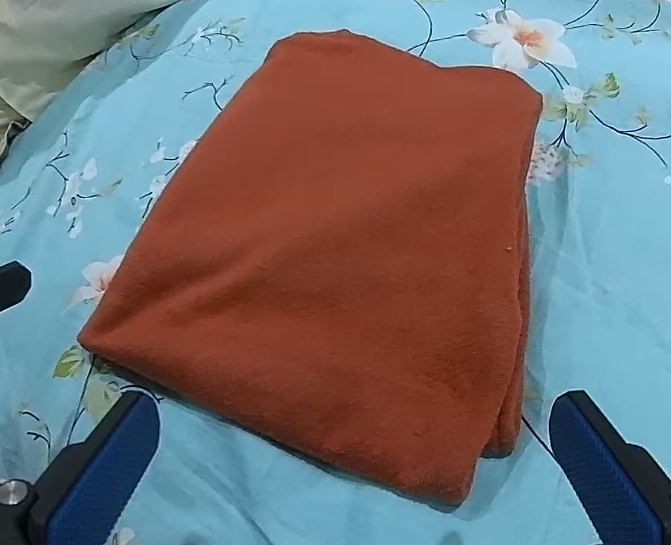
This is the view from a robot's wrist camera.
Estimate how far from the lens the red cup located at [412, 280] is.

I'd need a view that shows the red cup, and this one doesn't.

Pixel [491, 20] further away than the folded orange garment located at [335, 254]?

yes

